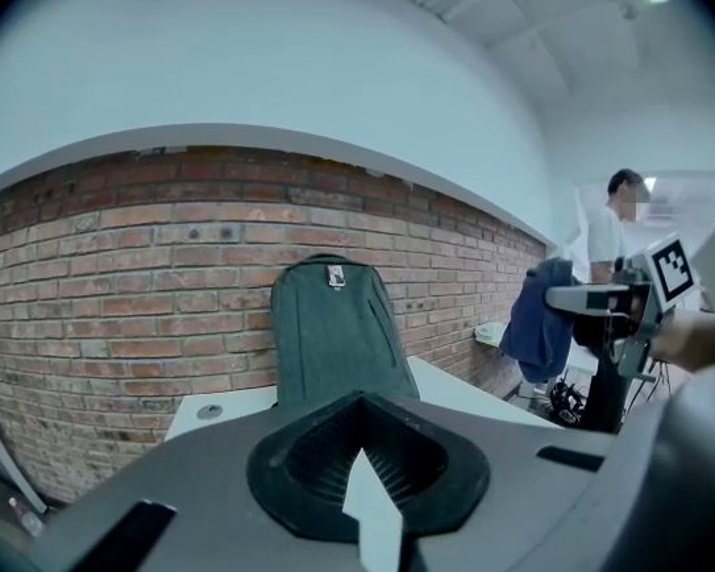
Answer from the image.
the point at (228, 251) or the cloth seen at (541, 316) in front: The cloth seen at (541, 316).
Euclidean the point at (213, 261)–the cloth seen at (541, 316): 25.5 inches.
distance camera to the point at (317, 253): 22.3 inches.
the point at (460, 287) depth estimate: 34.1 inches.
